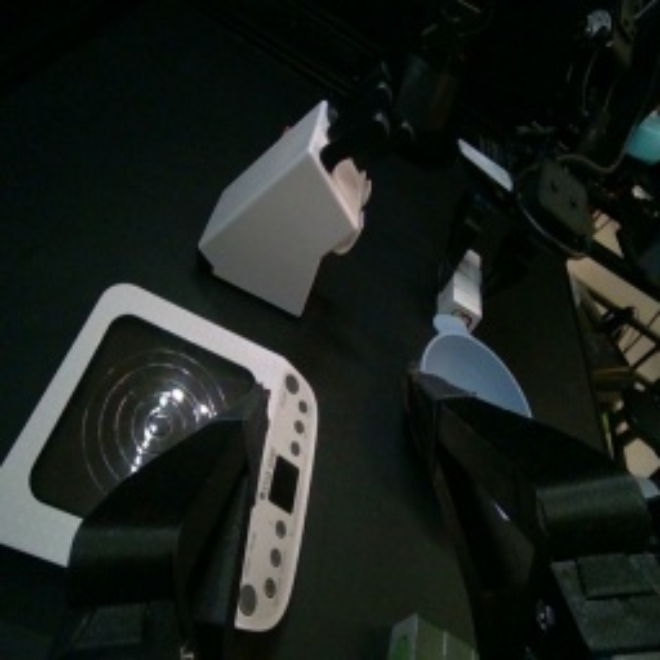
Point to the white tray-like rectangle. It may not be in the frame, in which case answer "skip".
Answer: x=135, y=413
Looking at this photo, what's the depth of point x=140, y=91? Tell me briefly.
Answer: Approximately 46.7 cm.
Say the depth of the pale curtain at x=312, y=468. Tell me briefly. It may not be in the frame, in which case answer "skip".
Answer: skip
